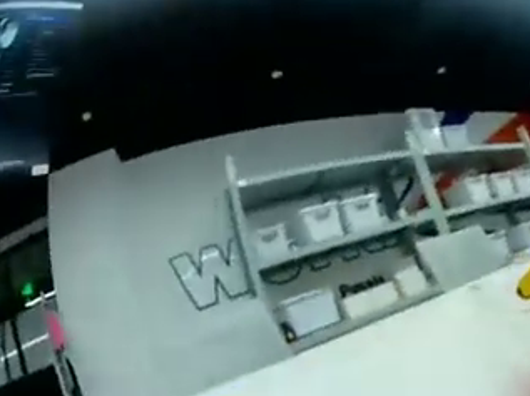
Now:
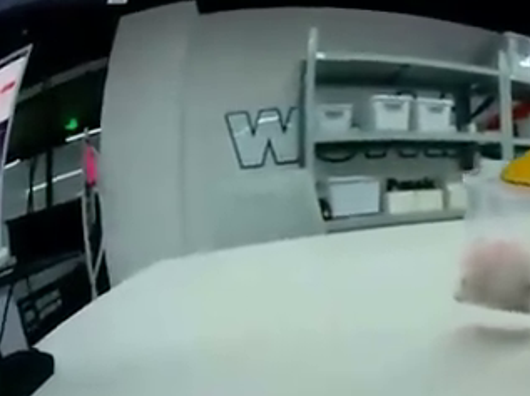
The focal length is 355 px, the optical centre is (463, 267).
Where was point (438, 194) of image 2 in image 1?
[390, 286]
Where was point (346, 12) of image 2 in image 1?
[256, 132]
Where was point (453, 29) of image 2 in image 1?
[359, 122]
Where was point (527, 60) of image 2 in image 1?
[435, 131]
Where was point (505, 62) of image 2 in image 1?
[414, 140]
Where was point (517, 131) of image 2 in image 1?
[445, 202]
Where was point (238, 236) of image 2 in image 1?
[211, 377]
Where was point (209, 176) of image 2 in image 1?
[169, 323]
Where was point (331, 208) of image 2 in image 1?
[294, 328]
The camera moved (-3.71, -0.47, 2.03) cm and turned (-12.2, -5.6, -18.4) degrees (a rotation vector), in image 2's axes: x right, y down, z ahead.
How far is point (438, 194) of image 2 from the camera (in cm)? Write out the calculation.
In image 1: (390, 286)
Lens distortion: small
With the camera's turn undone = (390, 286) rotated by (12.2, 5.6, 18.4) degrees = (434, 193)
Disparity in x = 434 - 438 = -4 px, too small to triangulate
Depth by eye: about 279.6 cm
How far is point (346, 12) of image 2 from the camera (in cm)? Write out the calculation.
In image 1: (256, 132)
Lens distortion: too large to triangulate
Depth by eye: about 239.2 cm
